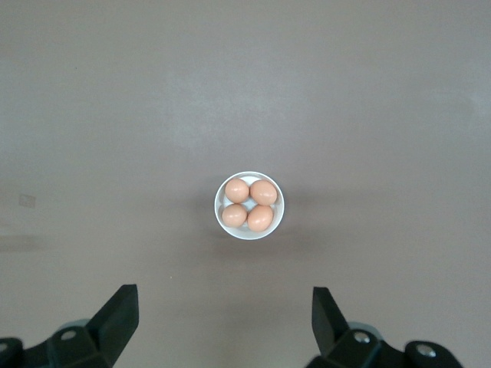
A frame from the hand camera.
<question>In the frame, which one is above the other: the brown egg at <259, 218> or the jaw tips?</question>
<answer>the brown egg at <259, 218></answer>
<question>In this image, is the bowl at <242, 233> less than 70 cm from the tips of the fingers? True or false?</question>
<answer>true</answer>
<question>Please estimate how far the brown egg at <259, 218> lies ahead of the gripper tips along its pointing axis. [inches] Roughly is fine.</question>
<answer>14 in</answer>
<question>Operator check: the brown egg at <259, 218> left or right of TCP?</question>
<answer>right</answer>
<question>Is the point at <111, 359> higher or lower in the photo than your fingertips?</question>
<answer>lower</answer>
